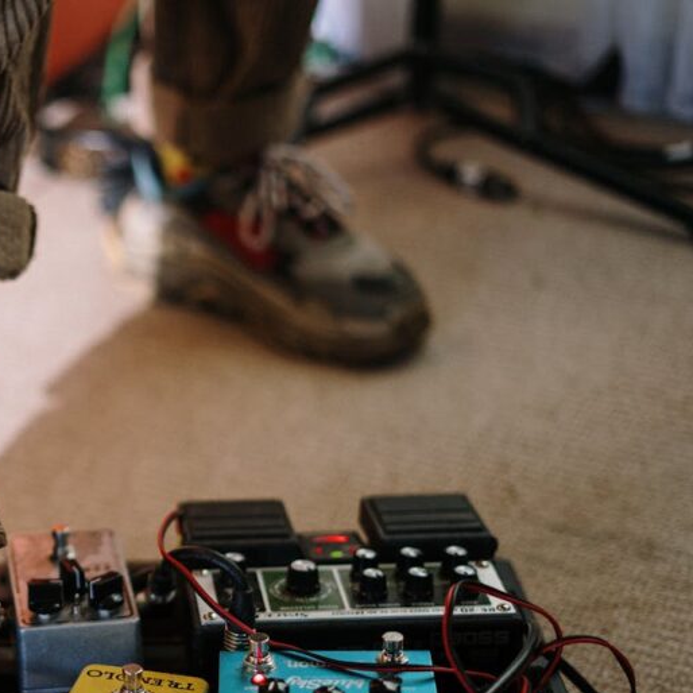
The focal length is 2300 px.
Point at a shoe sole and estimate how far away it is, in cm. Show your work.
Position in the image: (273, 306)
Endpoints: (159, 263), (407, 353)
Size in pixels = √((407 - 159)² + (353 - 263)²) = 264 px
Actual size ≈ 19.5 cm
Distance from the camera = focal length · actual size / size in pixels = 2300 · 19.5 / 264 = 169.9 cm
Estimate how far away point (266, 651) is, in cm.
110.2
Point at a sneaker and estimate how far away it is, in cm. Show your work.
Position in the image: (273, 255)
Endpoints: (112, 189), (426, 325)
Size in pixels = √((426 - 112)² + (325 - 189)²) = 342 px
Actual size ≈ 24.9 cm
Distance from the camera = focal length · actual size / size in pixels = 2300 · 24.9 / 342 = 167.5 cm
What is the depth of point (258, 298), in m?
1.691
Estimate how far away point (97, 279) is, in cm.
181.8
